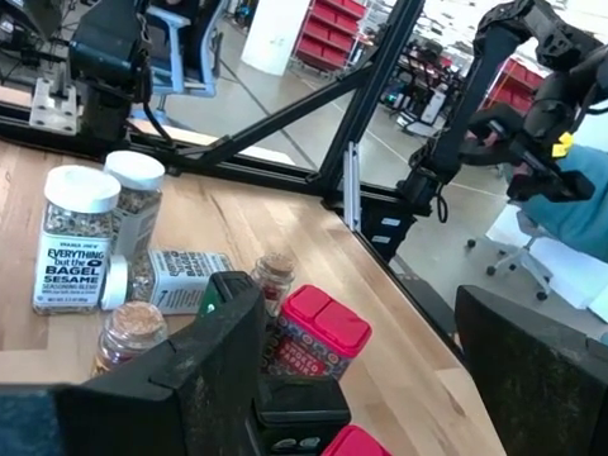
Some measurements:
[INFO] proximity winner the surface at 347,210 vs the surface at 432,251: surface at 347,210
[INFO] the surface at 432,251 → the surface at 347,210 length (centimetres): 228.2
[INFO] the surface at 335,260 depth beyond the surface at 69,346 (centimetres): 26.7
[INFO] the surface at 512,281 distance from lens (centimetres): 289.2
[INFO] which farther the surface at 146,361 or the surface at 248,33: surface at 248,33
